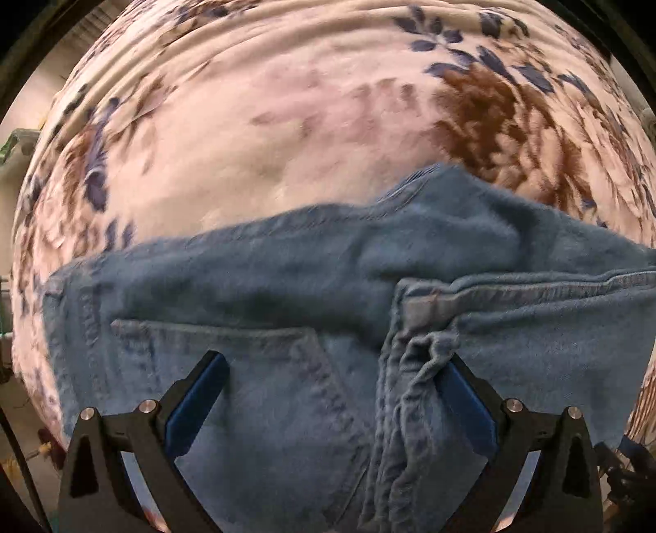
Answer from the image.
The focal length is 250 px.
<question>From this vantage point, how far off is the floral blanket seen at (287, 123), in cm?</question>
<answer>about 12.2 centimeters</answer>
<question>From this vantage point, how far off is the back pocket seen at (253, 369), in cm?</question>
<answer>about 10.0 centimeters</answer>
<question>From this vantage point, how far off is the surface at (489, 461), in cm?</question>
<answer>about 4.6 centimeters</answer>
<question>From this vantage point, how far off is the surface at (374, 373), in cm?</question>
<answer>about 9.7 centimeters</answer>
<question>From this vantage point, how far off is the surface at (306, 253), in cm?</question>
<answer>about 9.9 centimeters</answer>
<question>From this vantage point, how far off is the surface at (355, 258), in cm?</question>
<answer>about 9.8 centimeters</answer>
